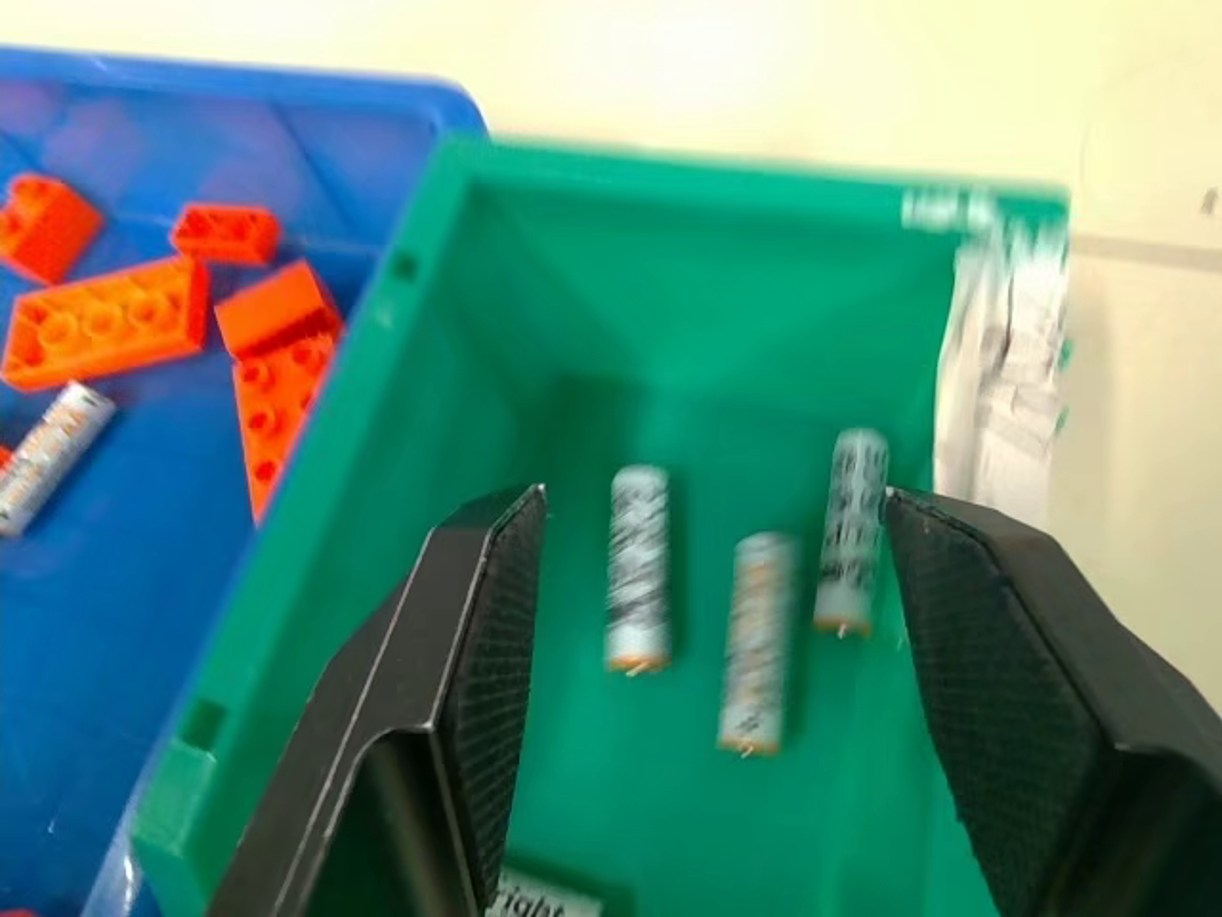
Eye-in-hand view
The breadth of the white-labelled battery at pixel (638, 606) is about 1.5 centimetres.
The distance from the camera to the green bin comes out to 20.2 centimetres.
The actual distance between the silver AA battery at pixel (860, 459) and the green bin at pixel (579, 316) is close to 8.2 centimetres.
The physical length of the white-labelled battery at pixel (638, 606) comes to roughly 5.3 centimetres.
